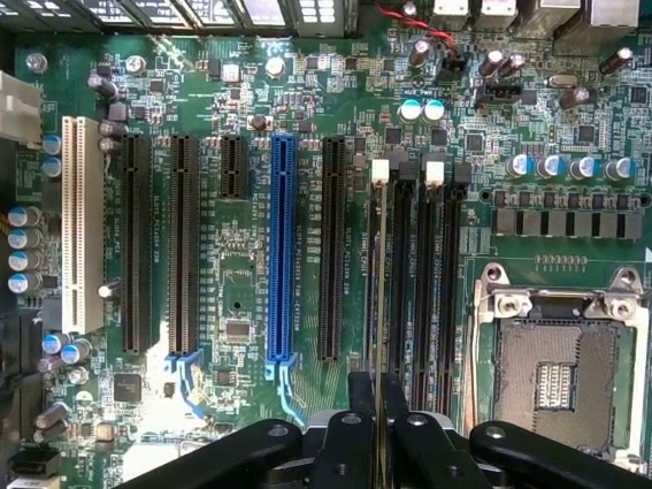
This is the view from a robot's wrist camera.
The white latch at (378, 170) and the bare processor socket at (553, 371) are 111 millimeters apart.
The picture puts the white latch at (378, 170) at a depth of 170 millimeters.
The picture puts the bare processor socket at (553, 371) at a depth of 185 millimeters.
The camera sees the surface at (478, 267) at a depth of 186 millimeters.
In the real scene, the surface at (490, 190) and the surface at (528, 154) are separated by 21 millimeters, point to point.
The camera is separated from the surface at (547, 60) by 182 millimeters.
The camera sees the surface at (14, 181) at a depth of 194 millimeters.
